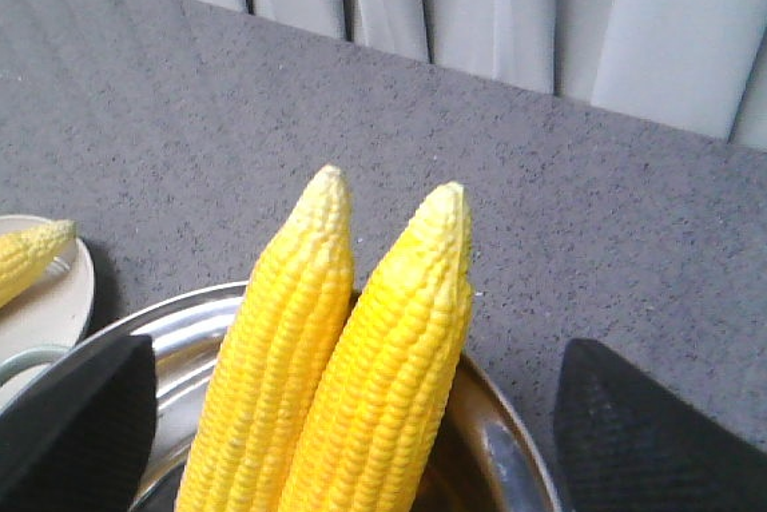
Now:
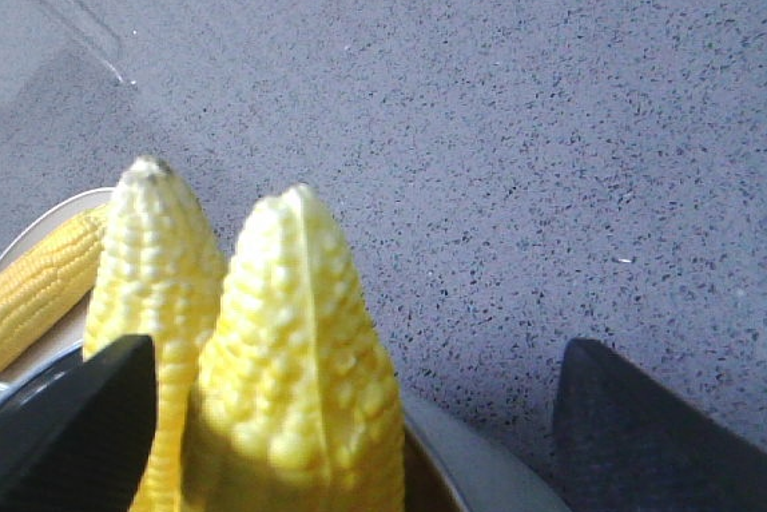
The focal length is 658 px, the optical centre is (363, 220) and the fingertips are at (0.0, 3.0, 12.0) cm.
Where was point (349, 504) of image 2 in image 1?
[457, 336]
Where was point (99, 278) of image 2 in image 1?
[288, 230]
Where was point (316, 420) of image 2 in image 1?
[454, 291]
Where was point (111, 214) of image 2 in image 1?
[311, 193]
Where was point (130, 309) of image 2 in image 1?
[314, 248]
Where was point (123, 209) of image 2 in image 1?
[324, 190]
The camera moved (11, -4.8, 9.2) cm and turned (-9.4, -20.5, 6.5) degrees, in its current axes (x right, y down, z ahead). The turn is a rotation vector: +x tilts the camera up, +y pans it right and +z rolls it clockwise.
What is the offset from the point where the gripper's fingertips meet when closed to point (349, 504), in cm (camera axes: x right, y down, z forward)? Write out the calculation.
Match in image 1: (457, 336)
Lens distortion: small
Corrected for the turn = (457, 336) rotated by (9.4, 20.5, -6.5) degrees = (727, 207)
Shift in x = 727 - 349 = 378 px
Pixels from centre = 727 - 363 = 364 px
Depth = (focal length · move right - pixels from centre · move ahead) / shift = (658 · 11 - 364 · 9.2) / 378 = (7238 - 3348.8) / 378 = 3889.2 / 378 = 10.3 cm
Right of the camera = (x - centre x) · depth / focal length = (349 - 363) · 10.3 / 658 = -0.2 cm
Down from the camera = (y - centre y) · depth / focal length = (504 - 220) · 10.3 / 658 = 4.4 cm
Offset = (right, down, depth) - fingertips = (-0.2, 4.4, 10.3) - (0.0, 3.0, 12.0) = (-0.2, 1.4, -1.7) cm
Between the fingers? yes
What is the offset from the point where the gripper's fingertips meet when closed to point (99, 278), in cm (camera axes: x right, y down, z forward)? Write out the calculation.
Match in image 1: (288, 230)
Lens distortion: small
Corrected for the turn = (288, 230) rotated by (9.4, 20.5, -6.5) degrees = (523, 114)
Shift in x = 523 - 99 = 424 px
Pixels from centre = 523 - 363 = 160 px
Depth = (focal length · move right - pixels from centre · move ahead) / shift = (658 · 11 - 160 · 9.2) / 424 = (7238 - 1472) / 424 = 5766 / 424 = 13.6 cm
Right of the camera = (x - centre x) · depth / focal length = (99 - 363) · 13.6 / 658 = -5.5 cm
Down from the camera = (y - centre y) · depth / focal length = (278 - 220) · 13.6 / 658 = 1.2 cm
Offset = (right, down, depth) - fingertips = (-5.5, 1.2, 13.6) - (0.0, 3.0, 12.0) = (-5.5, -1.8, 1.6) cm
Between the fingers? no
